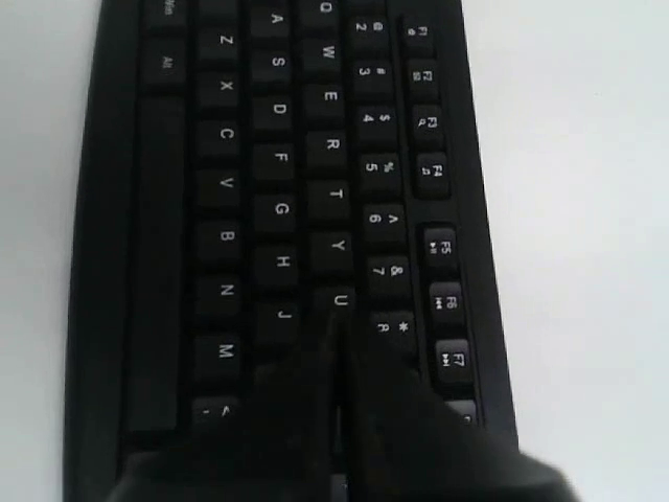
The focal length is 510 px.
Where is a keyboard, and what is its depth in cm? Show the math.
Location: (282, 164)
Opposite edges: (73, 254), (484, 201)
Size in pixels = √((484 − 73)² + (254 − 201)²) = 414 px
Actual size ≈ 14.4 cm
Depth = focal length × actual size ÷ size in pixels = 510 × 14.4 ÷ 414 = 17.7 cm
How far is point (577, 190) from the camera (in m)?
0.21
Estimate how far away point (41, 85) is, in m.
0.20
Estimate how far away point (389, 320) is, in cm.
16.9
